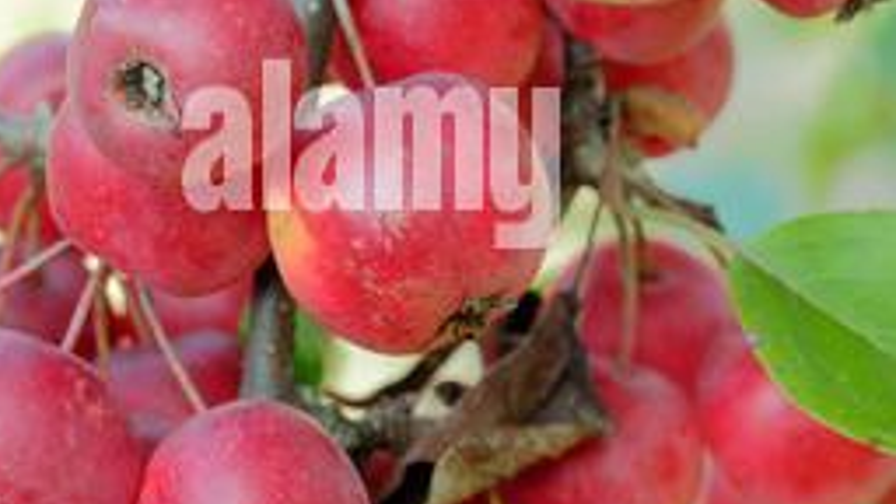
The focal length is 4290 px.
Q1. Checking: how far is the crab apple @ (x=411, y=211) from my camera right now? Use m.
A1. 0.473 m

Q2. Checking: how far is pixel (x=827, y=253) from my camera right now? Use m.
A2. 0.526 m

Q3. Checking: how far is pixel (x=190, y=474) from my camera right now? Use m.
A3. 0.484 m

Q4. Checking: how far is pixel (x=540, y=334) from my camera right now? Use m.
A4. 0.543 m

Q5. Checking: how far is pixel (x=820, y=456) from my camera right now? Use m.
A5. 0.553 m

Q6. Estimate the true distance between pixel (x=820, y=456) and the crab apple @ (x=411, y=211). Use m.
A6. 0.101 m

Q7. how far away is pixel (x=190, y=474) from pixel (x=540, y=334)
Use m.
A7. 0.074 m

